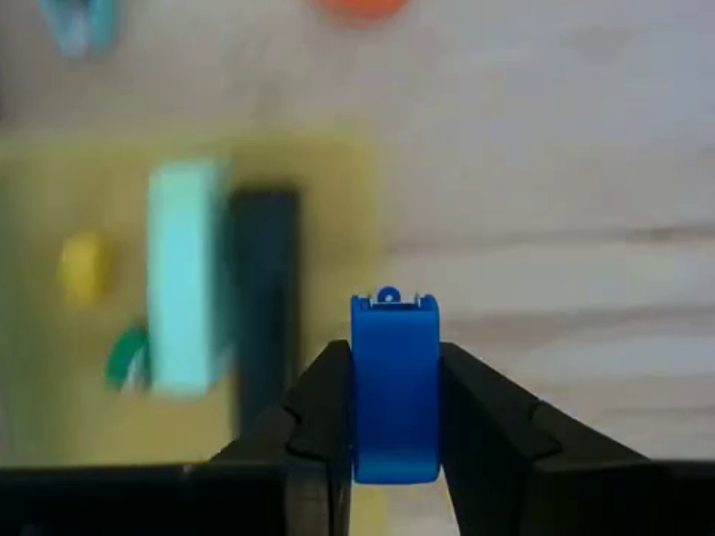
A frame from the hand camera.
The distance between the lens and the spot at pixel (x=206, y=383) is 24 centimeters.
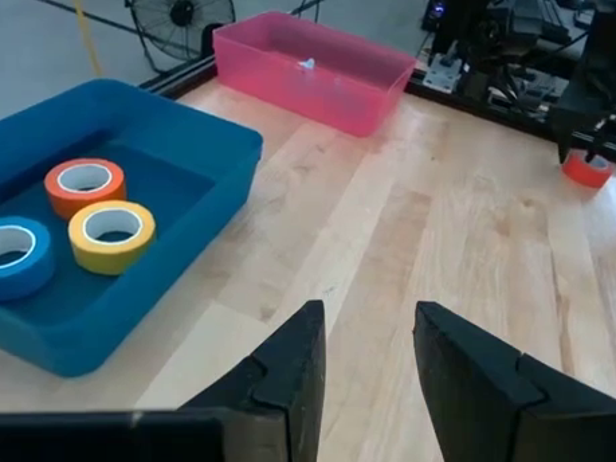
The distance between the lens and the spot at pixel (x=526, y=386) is 6 centimeters.
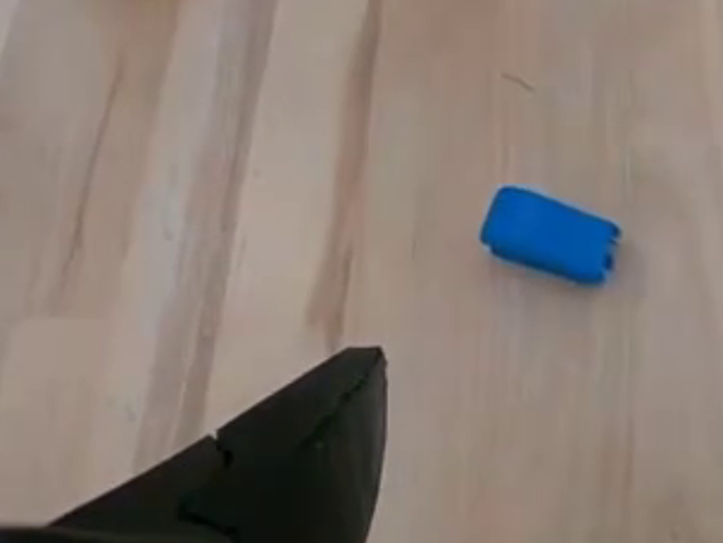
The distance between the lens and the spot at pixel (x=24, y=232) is 33 centimeters.
